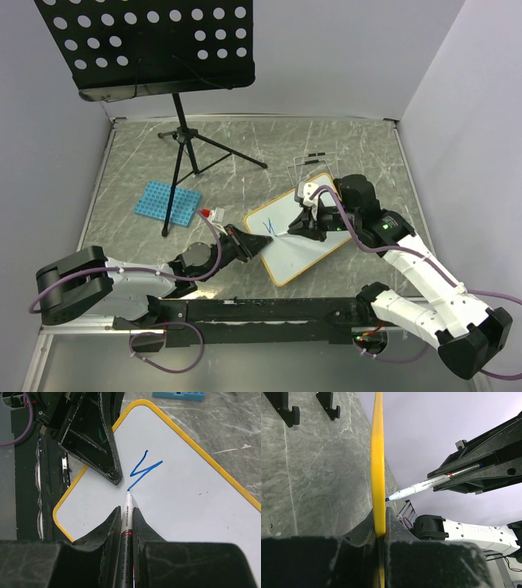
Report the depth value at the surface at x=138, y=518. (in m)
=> Roughly 0.118 meters
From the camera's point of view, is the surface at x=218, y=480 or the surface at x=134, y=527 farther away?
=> The surface at x=218, y=480
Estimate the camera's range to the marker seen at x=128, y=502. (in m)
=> Roughly 0.168 meters
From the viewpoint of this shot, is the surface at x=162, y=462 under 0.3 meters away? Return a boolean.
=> True
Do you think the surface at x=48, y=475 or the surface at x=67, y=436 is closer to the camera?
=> The surface at x=67, y=436
